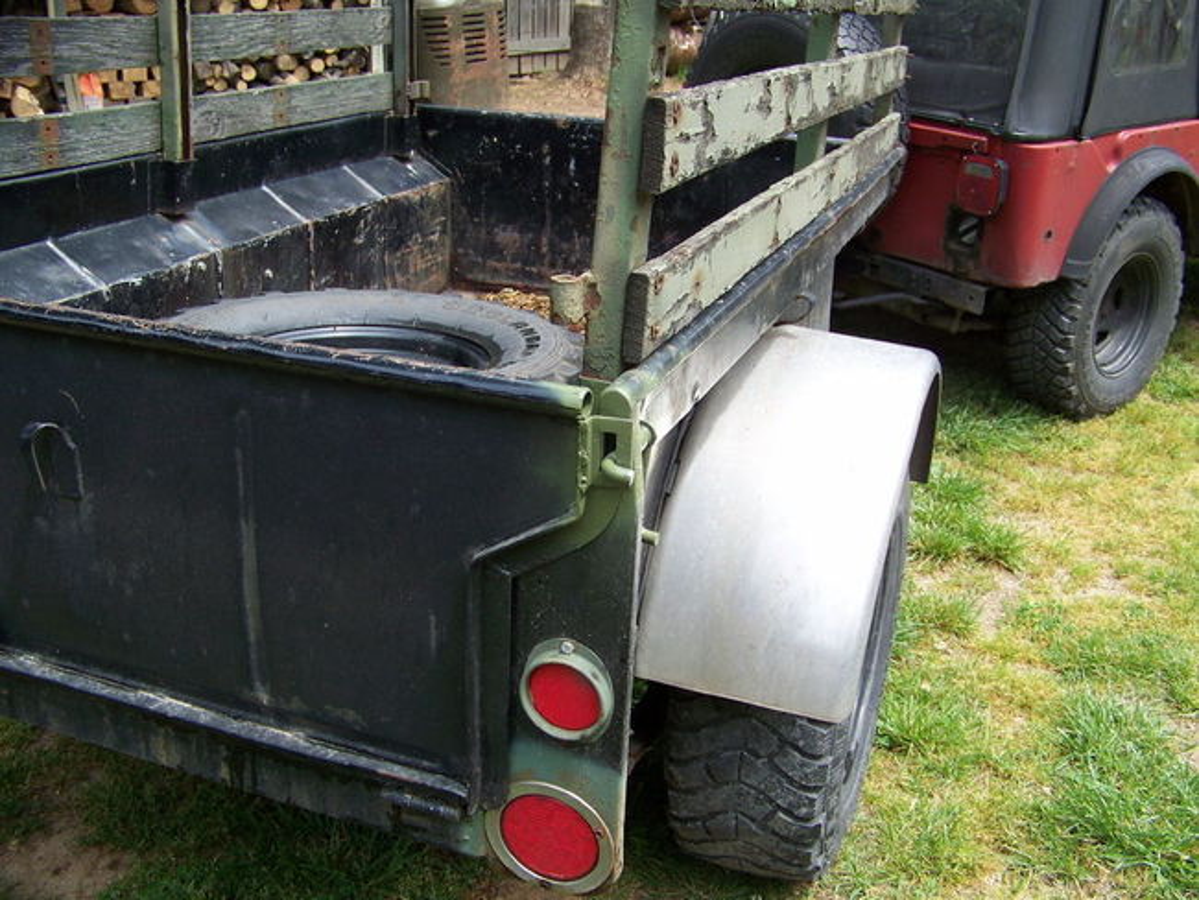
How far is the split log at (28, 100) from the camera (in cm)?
414.1
